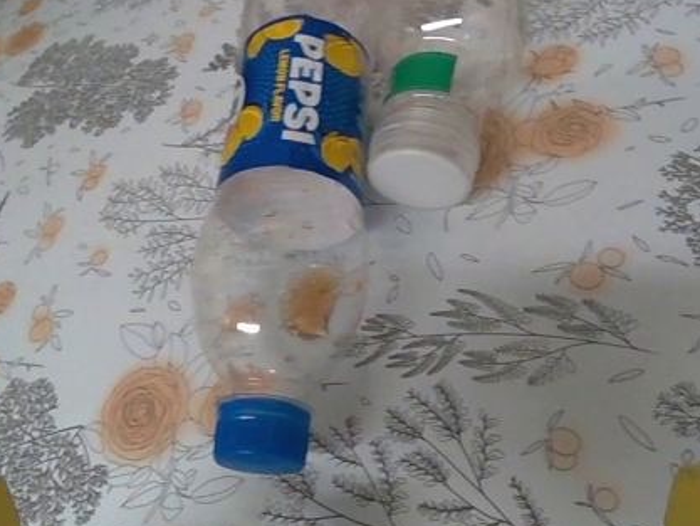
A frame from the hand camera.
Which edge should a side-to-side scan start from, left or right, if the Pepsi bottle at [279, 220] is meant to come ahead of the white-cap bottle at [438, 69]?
left

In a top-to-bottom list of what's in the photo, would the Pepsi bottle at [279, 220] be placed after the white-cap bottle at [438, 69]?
yes

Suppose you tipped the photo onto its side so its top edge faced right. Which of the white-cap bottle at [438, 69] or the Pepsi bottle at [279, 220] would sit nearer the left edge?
the Pepsi bottle

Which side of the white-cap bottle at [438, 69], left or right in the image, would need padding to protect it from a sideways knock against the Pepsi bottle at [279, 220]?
left

